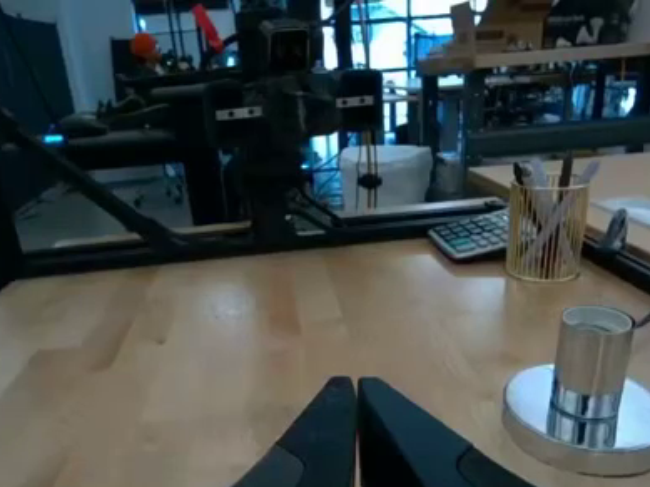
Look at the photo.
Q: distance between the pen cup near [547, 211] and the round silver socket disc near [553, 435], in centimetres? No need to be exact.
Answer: 30 centimetres
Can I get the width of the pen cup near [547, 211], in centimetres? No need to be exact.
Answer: 7 centimetres
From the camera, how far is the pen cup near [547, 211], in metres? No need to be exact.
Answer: 0.56 metres
